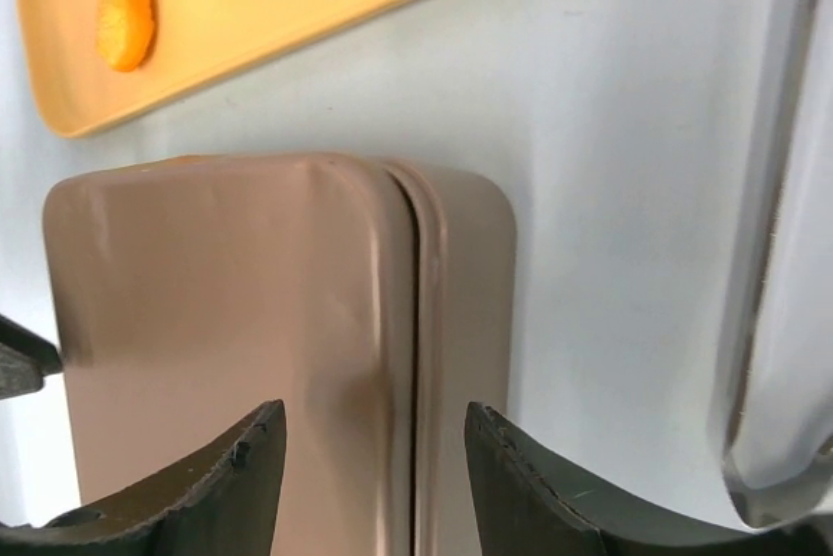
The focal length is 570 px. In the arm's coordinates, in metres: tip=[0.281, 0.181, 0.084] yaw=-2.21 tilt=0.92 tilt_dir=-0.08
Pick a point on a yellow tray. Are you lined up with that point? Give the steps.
Yellow tray: at (207, 39)
Where the gripper would land, going straight down: (374, 413)
Gap right in the picture ≈ -0.126 m
Gap up in the picture ≈ 0.138 m
Picture right, in the arm's axes = (cos(yaw), sin(yaw)) = (cos(-2.21), sin(-2.21)) = (-0.597, -0.803)
Picture up, in the arm's axes = (-sin(yaw), cos(yaw)) = (0.803, -0.597)
Move = gap right × picture right + gap up × picture up = -0.126 × (-0.597, -0.803) + 0.138 × (0.803, -0.597) = (0.186, 0.019) m
Goal = tip + move = (0.281, 0.181) + (0.186, 0.019) = (0.467, 0.200) m
Distance to move = √(0.186² + 0.019²) = 0.187 m
Lined up (within 0.02 m)? 0.187 ≥ 0.02, so no
